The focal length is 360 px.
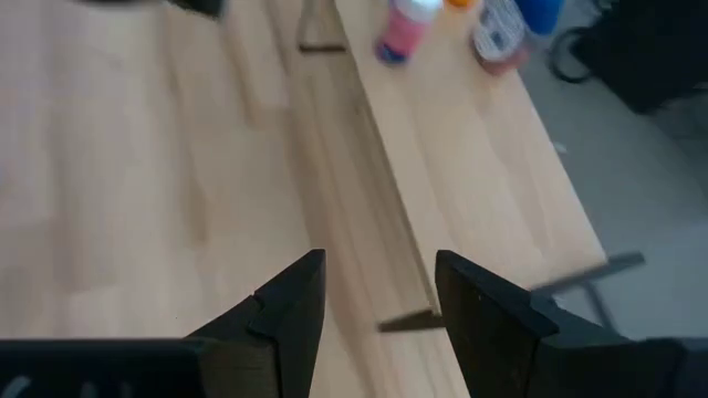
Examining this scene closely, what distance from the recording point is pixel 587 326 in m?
0.062

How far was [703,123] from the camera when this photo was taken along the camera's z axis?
6.982ft

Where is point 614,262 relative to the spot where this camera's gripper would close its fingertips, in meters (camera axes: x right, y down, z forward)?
(0.218, 0.034, 0.202)

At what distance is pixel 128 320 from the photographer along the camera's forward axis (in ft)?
1.151

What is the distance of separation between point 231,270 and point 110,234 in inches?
5.07

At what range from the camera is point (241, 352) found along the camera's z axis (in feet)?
0.148

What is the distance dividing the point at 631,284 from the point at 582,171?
54.7 centimetres

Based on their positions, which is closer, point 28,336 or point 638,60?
point 28,336

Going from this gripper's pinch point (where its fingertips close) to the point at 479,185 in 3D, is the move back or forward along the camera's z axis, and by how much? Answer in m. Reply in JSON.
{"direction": "forward", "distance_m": 0.232}

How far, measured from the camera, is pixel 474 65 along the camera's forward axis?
1.298 feet

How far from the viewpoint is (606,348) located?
1.78 inches

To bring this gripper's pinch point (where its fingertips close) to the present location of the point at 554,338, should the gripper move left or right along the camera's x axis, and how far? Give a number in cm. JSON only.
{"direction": "right", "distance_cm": 2.2}

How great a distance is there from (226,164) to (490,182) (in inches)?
11.76

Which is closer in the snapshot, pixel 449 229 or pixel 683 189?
pixel 449 229

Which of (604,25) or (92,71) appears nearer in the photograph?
(92,71)

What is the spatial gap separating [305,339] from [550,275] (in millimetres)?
317

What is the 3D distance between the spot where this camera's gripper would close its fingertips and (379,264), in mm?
340

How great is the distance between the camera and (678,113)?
210.4 cm

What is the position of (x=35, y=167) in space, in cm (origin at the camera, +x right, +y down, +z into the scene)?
(-33.2, -3.7, 37.4)

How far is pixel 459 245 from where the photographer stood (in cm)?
31.2

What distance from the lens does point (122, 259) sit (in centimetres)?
36.7

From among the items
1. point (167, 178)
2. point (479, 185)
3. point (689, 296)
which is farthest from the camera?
point (689, 296)

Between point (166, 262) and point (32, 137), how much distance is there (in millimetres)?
199

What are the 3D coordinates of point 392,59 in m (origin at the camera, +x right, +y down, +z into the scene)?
(0.039, -0.141, 0.353)

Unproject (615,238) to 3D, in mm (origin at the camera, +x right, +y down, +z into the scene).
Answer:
(1208, 164, 1635)

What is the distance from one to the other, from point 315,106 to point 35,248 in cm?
34.7

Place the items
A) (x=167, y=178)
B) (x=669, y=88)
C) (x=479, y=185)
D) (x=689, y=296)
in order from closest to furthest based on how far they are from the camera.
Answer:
(x=479, y=185)
(x=167, y=178)
(x=689, y=296)
(x=669, y=88)
